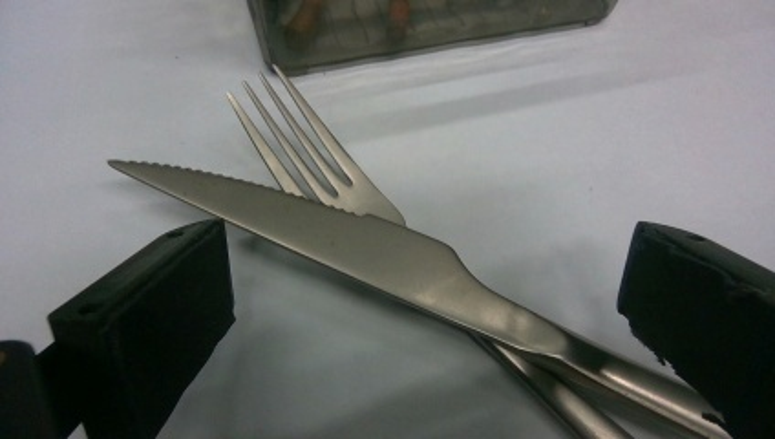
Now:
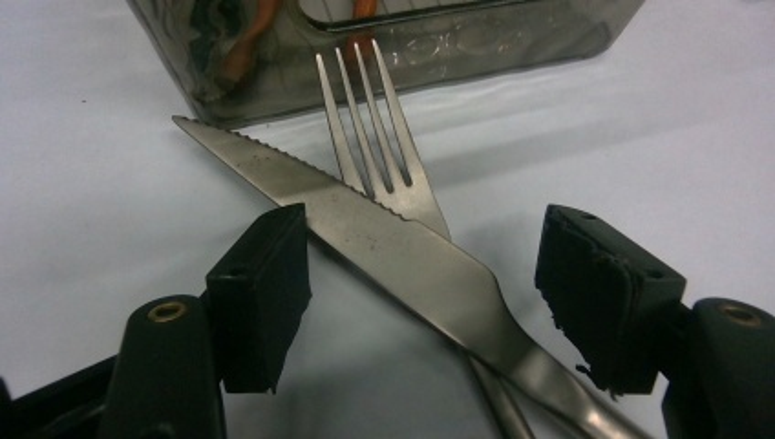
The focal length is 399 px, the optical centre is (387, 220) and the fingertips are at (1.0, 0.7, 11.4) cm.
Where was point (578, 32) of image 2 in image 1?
[578, 1]
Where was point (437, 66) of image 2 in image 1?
[461, 27]
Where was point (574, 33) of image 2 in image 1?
[575, 1]
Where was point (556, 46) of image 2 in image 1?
[561, 12]
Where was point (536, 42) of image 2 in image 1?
[544, 8]
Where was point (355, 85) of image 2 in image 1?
[396, 40]
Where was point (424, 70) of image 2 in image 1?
[451, 30]
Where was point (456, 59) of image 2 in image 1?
[476, 21]
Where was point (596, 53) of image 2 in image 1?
[597, 22]
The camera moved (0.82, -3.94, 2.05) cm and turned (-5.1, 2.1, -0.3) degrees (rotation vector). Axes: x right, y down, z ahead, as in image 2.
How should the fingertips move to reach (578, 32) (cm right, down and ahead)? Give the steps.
Match in image 1: (578, 1)
Lens distortion: small
With the camera's turn undone = (578, 1) rotated by (5.1, -2.1, 0.3) degrees = (571, -42)
Shift in y = -42 − 32 = -74 px
Pixels from centre = -42 − 220 = -262 px
Depth = (focal length × move down − pixels from centre × move ahead) / shift = (399 × (-3.94) − (-262) × 2.05) / (-74) = (-1572.06 − (-537.1)) / (-74) = -1034.96 / (-74) = 14.0 cm
Right of the camera = (x − centre x) × depth / focal length = (578 − 387) × 14.0 / 399 = 6.7 cm
Down from the camera = (y − centre y) × depth / focal length = (32 − 220) × 14.0 / 399 = -6.6 cm
From the fingertips = (right, down, depth) − fingertips = (6.7, -6.6, 14.0) − (1.0, 0.7, 11.4) = (5.7, -7.3, 2.6) cm
Between the fingers? no
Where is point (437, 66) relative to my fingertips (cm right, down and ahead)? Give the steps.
Match in image 1: (461, 27)
Lens distortion: small
With the camera's turn undone = (461, 27) rotated by (5.1, -2.1, 0.3) degrees = (450, -17)
Shift in y = -17 − 66 = -83 px
Pixels from centre = -17 − 220 = -237 px
Depth = (focal length × move down − pixels from centre × move ahead) / shift = (399 × (-3.94) − (-237) × 2.05) / (-83) = (-1572.06 − (-485.85)) / (-83) = -1086.21 / (-83) = 13.1 cm
Right of the camera = (x − centre x) × depth / focal length = (437 − 387) × 13.1 / 399 = 1.6 cm
Down from the camera = (y − centre y) × depth / focal length = (66 − 220) × 13.1 / 399 = -5.1 cm
From the fingertips = (right, down, depth) − fingertips = (1.6, -5.1, 13.1) − (1.0, 0.7, 11.4) = (0.6, -5.8, 1.7) cm
Between the fingers? no
